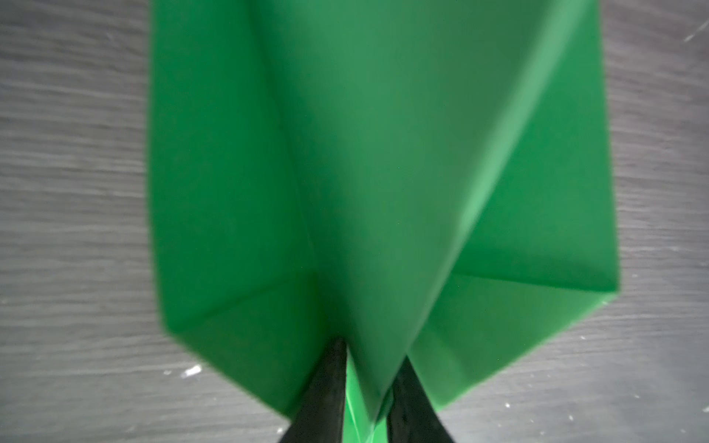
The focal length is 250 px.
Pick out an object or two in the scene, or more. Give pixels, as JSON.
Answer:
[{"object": "paper plane", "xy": [383, 172]}]

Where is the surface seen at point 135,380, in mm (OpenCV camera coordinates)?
(-83, 57, 90)

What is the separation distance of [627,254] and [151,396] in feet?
0.671

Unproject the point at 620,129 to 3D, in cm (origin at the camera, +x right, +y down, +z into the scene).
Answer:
(9.3, -2.8, 9.0)

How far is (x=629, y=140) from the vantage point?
9.2 cm

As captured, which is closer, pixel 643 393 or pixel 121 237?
pixel 121 237

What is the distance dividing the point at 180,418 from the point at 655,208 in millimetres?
212

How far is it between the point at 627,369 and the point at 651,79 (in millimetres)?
145

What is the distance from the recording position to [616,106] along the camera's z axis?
0.086 m

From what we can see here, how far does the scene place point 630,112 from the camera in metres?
0.088

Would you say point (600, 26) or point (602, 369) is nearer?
point (600, 26)

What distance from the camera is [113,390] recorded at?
0.090 meters

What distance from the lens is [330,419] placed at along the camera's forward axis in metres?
0.060

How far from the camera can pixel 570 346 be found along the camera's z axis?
12.4 centimetres

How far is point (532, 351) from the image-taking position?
0.392 feet

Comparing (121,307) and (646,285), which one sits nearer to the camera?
(121,307)

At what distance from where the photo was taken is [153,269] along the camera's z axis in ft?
0.257

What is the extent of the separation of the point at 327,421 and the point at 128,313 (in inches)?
2.93
